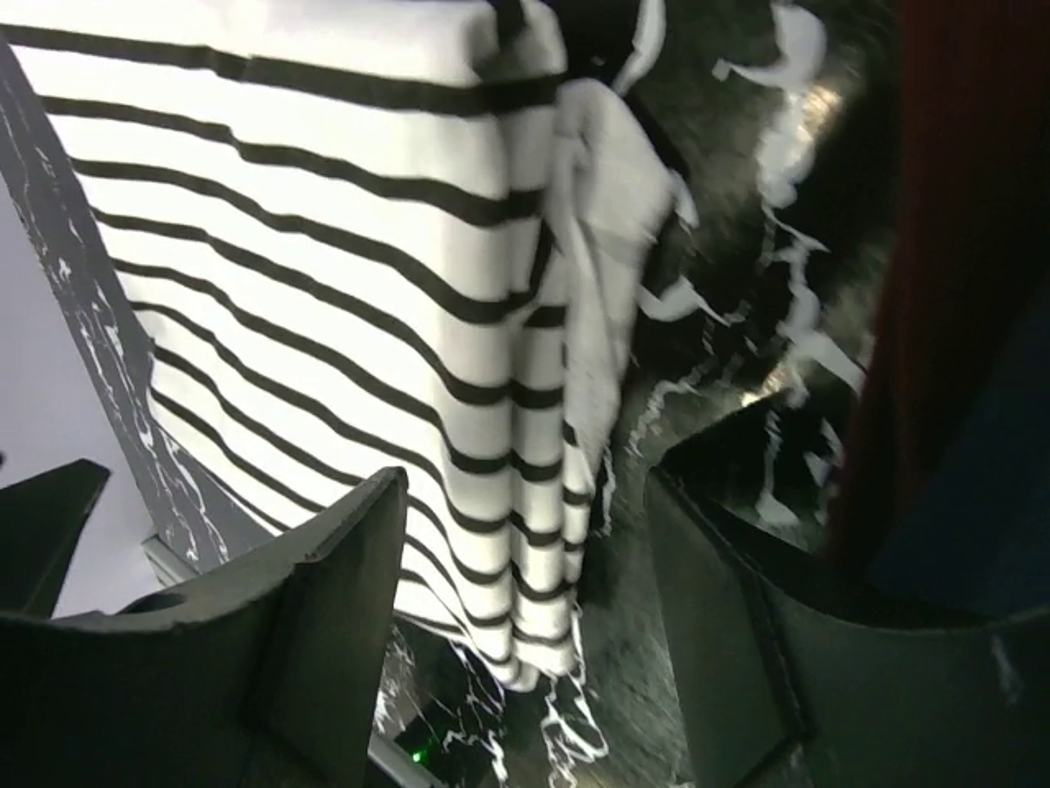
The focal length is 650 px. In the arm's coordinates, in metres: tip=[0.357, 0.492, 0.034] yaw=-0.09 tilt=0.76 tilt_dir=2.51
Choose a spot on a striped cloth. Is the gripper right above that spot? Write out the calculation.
Striped cloth: pixel (381, 233)
Spot straight below the gripper: (524, 484)
Gap right in the image ≈ -0.028 m
Gap up in the image ≈ 0.056 m
Image right, in the arm's axes = (cos(yaw), sin(yaw)) = (cos(-0.09), sin(-0.09)) = (0.996, -0.090)
Image up, in the arm's axes = (-sin(yaw), cos(yaw)) = (0.090, 0.996)
Move = gap right × image right + gap up × image up = -0.028 × (0.996, -0.090) + 0.056 × (0.090, 0.996) = (-0.023, 0.058) m
Target = tip + move = (0.357, 0.492) + (-0.023, 0.058) = (0.334, 0.550) m
Length of the move = √((-0.023)² + 0.058²) = 0.062 m
Lined up (within 0.02 m)? 0.062 ≥ 0.02, so no
